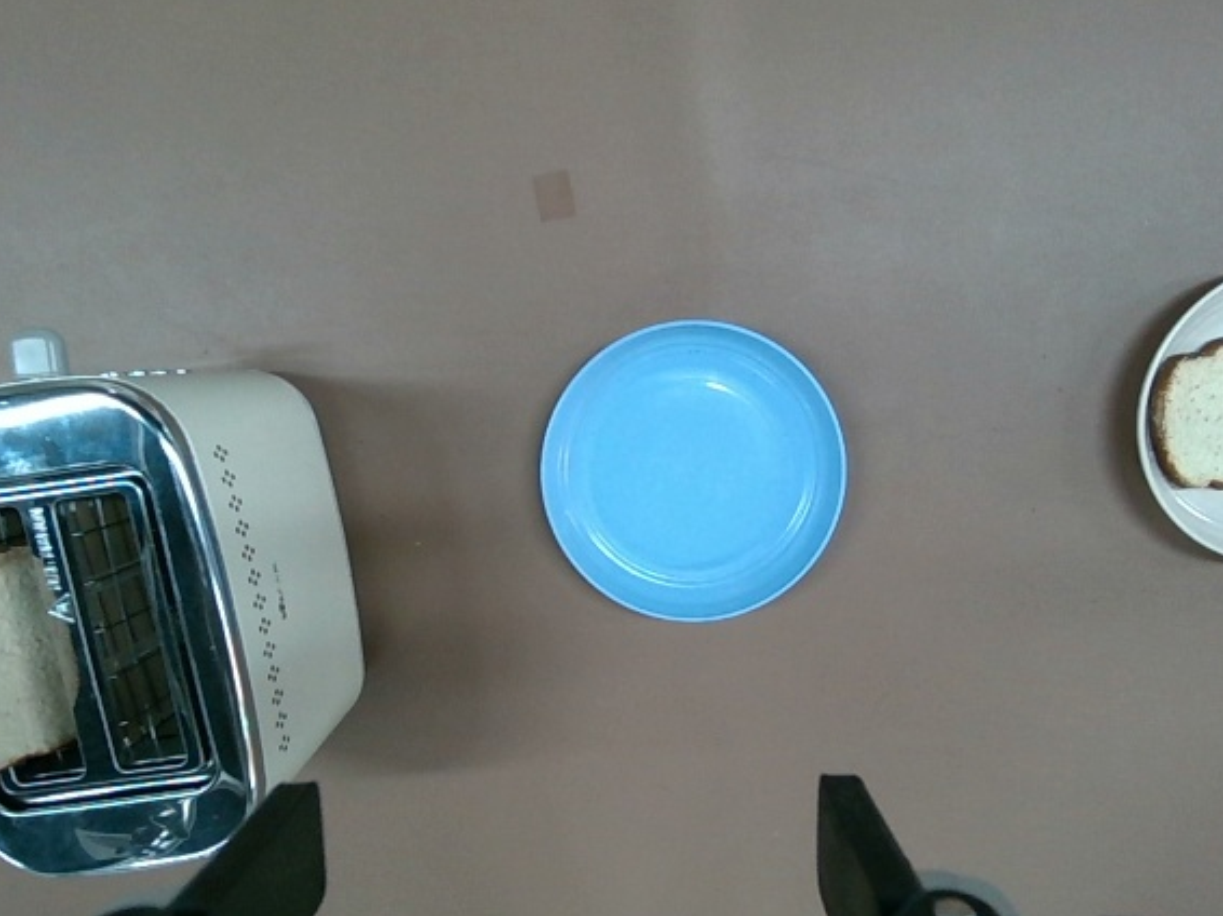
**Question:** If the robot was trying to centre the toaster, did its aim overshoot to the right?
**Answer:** yes

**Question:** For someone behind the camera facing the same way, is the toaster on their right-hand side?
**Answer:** no

